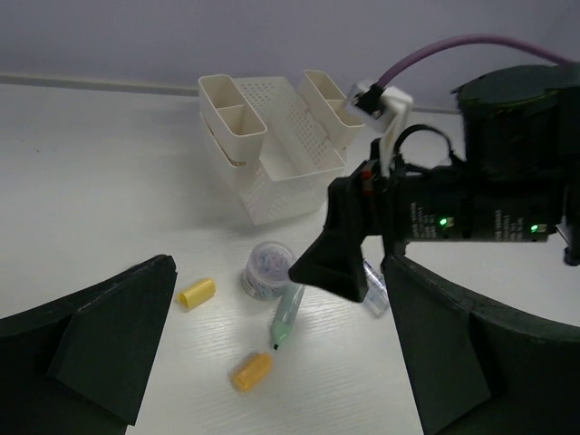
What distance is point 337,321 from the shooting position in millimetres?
462

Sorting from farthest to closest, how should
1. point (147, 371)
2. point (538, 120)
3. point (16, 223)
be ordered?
point (16, 223) → point (538, 120) → point (147, 371)

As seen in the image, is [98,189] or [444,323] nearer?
[444,323]

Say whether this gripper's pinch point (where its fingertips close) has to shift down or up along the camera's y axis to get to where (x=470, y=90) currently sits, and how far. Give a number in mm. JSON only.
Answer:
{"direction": "up", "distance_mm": 99}

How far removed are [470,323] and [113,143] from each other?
54.8cm

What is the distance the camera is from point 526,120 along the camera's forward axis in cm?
20.1

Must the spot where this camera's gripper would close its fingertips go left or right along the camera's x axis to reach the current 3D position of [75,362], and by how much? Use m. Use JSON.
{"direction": "left", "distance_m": 0.046}

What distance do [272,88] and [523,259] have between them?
21.26 inches

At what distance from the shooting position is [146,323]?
122 mm

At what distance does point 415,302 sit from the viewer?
11.6 centimetres

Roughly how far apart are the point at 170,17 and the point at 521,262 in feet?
2.393

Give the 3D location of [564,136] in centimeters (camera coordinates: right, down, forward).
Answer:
(15.8, -5.0, 20.4)

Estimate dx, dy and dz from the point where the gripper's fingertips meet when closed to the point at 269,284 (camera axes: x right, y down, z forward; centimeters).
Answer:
(-2.1, 5.6, 26.8)

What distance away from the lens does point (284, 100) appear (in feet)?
1.879

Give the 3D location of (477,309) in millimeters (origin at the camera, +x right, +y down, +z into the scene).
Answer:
(45, 21, 85)

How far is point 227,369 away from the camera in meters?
0.389

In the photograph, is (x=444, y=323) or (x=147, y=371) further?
(x=147, y=371)

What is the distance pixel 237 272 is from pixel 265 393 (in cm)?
14.9

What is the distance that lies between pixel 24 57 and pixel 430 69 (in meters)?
0.772

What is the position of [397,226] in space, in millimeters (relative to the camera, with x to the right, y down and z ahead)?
(82, 3, 278)

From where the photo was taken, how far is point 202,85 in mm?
449

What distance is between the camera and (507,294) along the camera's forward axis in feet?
1.905

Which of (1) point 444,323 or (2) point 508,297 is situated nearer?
(1) point 444,323

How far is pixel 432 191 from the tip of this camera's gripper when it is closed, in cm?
15.9

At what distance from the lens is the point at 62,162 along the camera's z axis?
0.472 m

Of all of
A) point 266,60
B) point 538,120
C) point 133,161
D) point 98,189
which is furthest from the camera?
point 266,60

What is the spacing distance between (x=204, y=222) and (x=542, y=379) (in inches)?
18.09
